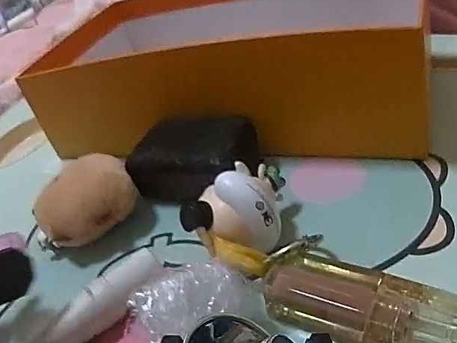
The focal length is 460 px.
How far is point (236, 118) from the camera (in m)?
0.216
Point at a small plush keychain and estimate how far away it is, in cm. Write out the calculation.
Location: (235, 219)
Edge pixels: (202, 193), (281, 231)
Apparent span = sqrt((281 - 202)^2 + (231 - 193)^2) = 88 px
Real span ≈ 3.3 cm
Depth = focal length * real span / apparent span = 460 * 3.3 / 88 = 17.2 cm
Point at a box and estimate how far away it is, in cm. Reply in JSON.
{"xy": [318, 53], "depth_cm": 17.9}
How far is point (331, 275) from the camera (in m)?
0.149
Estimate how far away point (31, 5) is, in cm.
126.3
